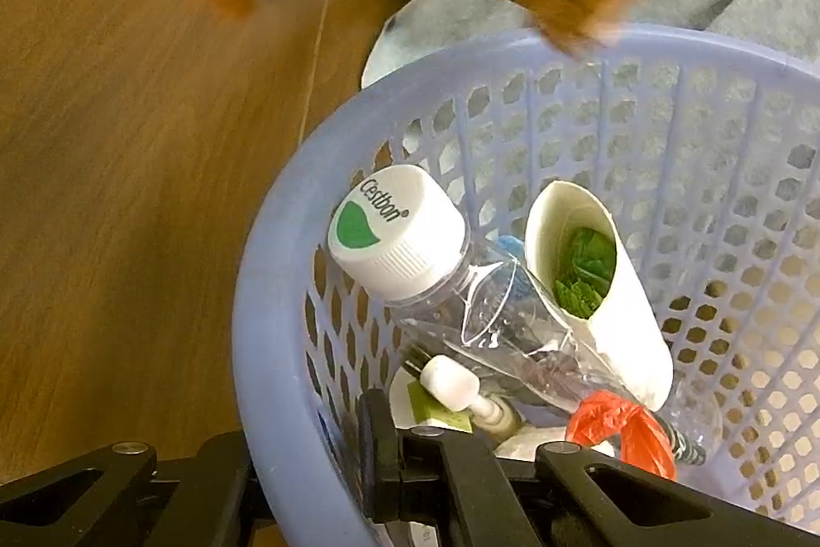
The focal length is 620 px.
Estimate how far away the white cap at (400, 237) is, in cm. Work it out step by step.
Real size ≈ 2.8 cm
Endpoints: (354, 187), (440, 281)
Apparent size = √((440 - 354)² + (281 - 187)²) = 127 px
Depth = focal length · real size / apparent size = 620 · 2.8 / 127 = 13.7 cm
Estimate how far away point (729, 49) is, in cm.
16.6
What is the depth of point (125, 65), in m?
0.295
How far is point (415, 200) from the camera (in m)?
0.132
